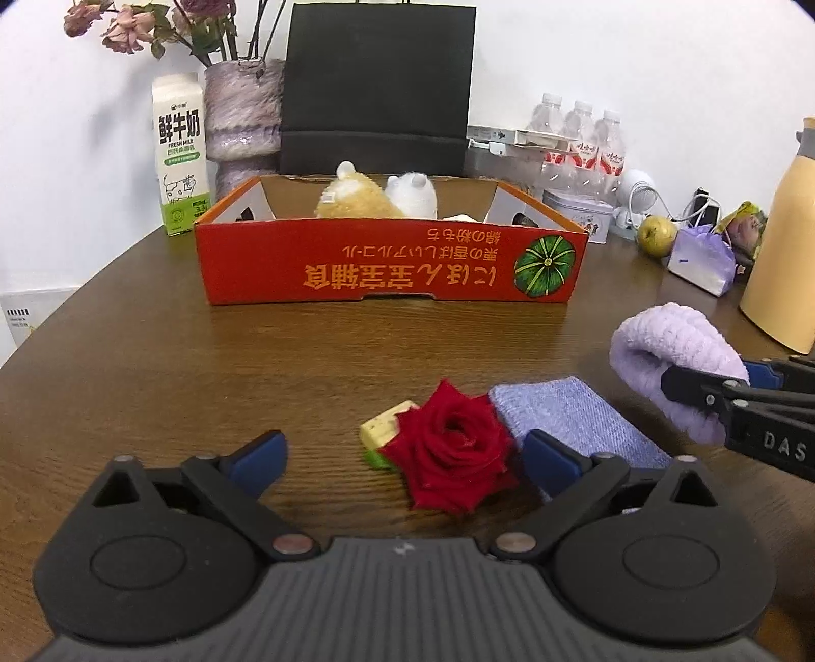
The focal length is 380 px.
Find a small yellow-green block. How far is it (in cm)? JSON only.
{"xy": [382, 428], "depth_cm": 17.8}
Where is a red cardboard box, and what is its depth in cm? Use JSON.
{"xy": [387, 270], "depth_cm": 29.3}
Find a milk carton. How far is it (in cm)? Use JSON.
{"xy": [181, 153], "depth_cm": 40.2}
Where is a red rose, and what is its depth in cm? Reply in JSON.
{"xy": [454, 453], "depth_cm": 14.0}
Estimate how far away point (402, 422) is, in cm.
16.2
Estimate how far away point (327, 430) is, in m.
0.192
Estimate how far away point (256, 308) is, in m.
0.289
